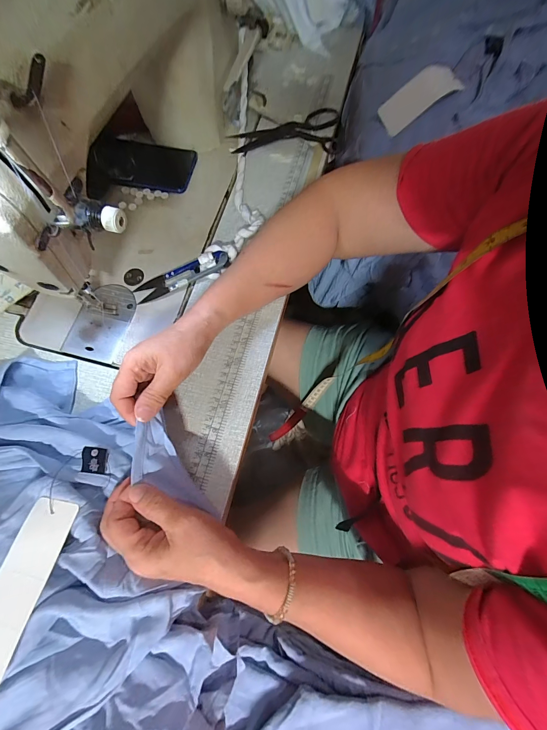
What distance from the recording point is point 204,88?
410 mm

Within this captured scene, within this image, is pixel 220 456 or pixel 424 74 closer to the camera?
pixel 220 456

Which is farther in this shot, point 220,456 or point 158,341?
point 220,456

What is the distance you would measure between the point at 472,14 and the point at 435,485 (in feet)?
2.33

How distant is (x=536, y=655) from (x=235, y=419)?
266mm

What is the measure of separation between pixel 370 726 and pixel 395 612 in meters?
0.16

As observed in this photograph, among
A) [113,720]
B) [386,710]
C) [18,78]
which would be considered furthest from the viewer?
[386,710]

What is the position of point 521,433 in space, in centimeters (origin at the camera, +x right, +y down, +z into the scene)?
(14.8, 4.1, 18.6)

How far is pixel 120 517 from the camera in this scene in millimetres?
250

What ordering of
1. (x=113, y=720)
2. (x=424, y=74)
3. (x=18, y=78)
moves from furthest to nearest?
(x=424, y=74)
(x=113, y=720)
(x=18, y=78)

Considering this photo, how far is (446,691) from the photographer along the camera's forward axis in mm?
255

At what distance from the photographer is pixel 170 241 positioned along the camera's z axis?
1.342 feet

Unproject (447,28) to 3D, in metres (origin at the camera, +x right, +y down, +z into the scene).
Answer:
(0.270, -0.523, 0.486)

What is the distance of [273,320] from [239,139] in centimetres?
29.8

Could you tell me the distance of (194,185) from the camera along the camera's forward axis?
438 millimetres

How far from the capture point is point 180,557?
240 mm

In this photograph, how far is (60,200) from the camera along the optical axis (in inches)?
8.31

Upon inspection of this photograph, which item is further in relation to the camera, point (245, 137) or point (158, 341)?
point (245, 137)

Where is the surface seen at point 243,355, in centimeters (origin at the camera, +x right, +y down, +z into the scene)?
(-3.5, -1.1, 35.8)

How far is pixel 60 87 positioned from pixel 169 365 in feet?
0.68

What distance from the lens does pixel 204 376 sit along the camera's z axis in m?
0.35

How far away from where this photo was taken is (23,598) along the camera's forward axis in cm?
23.7

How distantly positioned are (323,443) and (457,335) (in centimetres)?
35.6
